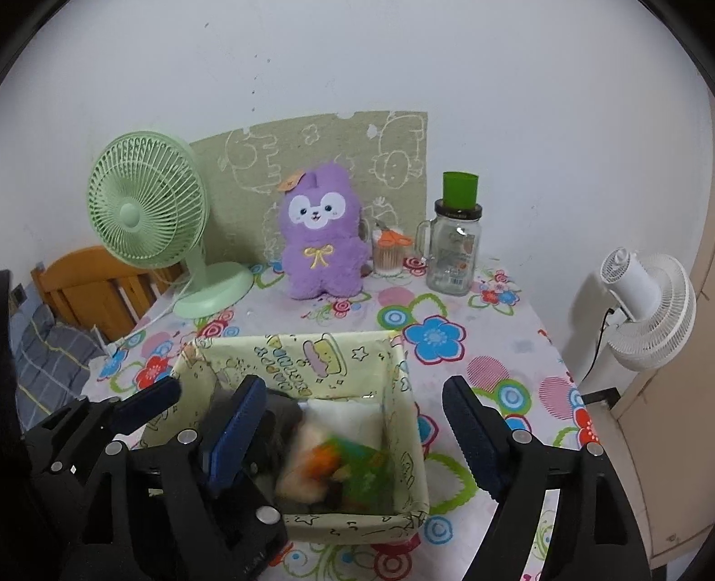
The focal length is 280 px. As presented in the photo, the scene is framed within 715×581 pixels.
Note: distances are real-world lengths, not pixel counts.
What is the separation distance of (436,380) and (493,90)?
19.29 inches

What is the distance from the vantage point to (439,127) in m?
0.413

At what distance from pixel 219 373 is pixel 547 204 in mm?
633

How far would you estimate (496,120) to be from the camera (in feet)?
1.280

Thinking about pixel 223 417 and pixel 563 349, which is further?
pixel 563 349

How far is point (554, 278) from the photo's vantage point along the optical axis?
0.551m

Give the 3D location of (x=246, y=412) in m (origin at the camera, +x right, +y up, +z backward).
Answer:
(-0.040, -0.043, -0.087)

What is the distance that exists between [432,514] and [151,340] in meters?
0.470

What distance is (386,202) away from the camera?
1.625 ft

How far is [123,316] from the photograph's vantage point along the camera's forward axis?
64.9 centimetres

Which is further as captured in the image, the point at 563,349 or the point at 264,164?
the point at 563,349

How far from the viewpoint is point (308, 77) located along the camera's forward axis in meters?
0.371

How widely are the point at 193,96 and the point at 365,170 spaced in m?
0.380

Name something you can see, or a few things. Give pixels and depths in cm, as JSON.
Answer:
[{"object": "fabric basket", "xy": [351, 353], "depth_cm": 23.1}, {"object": "floral-clothed table", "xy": [515, 340], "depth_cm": 33.3}, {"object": "purple plush", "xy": [321, 235], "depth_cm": 41.1}]

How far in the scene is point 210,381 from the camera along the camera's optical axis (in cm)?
23.7

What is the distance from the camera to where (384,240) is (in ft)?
1.434

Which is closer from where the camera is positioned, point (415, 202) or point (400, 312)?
point (400, 312)

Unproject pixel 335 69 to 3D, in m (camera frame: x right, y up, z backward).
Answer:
(-0.035, 0.376, -0.363)
